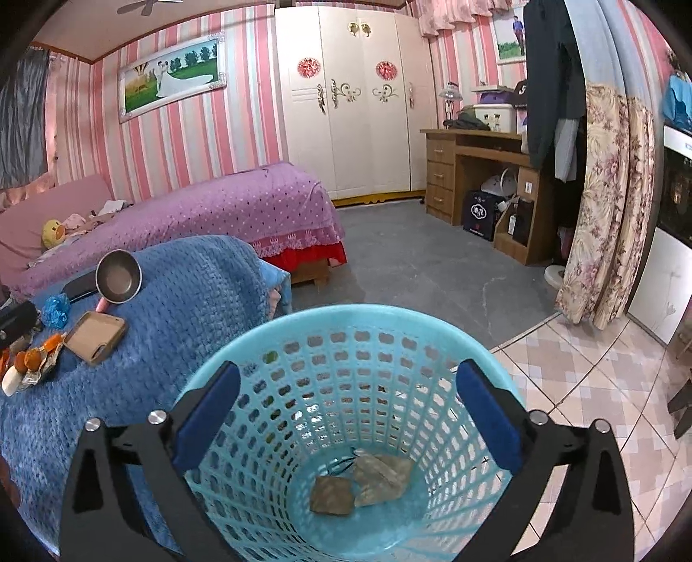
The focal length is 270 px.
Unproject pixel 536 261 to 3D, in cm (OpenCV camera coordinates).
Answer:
(113.1, -13.4, 129.9)

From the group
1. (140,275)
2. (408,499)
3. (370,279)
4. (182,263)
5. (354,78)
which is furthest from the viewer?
(354,78)

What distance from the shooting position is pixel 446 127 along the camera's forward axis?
1713 mm

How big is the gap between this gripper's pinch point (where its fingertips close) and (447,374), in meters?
0.132

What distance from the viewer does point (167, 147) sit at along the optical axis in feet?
7.104

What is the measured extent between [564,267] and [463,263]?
0.657 meters

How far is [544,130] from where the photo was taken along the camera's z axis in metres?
0.801

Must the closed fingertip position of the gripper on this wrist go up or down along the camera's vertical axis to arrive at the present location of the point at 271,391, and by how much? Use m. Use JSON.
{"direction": "down", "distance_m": 0.073}

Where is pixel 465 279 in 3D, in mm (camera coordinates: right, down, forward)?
(584, -21, 1228)

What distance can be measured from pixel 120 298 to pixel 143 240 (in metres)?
0.796

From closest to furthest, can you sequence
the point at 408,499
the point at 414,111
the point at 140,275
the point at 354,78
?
the point at 408,499 → the point at 140,275 → the point at 354,78 → the point at 414,111

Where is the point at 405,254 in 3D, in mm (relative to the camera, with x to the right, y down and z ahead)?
(343, -171, 1528)

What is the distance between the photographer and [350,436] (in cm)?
32.1

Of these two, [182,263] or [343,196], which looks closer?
[182,263]

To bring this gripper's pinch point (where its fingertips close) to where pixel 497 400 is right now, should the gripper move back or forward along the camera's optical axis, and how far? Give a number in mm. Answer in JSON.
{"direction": "back", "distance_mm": 55}

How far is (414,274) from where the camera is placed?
1.318m

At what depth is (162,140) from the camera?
2103 millimetres

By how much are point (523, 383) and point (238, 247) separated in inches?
34.83

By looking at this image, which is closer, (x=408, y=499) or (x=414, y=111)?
(x=408, y=499)

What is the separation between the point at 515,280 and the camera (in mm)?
1170

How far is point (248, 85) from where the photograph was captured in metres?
2.145

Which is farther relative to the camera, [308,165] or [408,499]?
[308,165]

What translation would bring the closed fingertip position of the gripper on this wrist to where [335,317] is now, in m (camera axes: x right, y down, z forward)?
(-0.012, -0.005, 0.121)

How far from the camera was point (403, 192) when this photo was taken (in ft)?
8.581

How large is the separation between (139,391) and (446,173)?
209.0cm

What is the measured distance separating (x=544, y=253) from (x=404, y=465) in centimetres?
156.2

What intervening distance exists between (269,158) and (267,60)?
1196mm
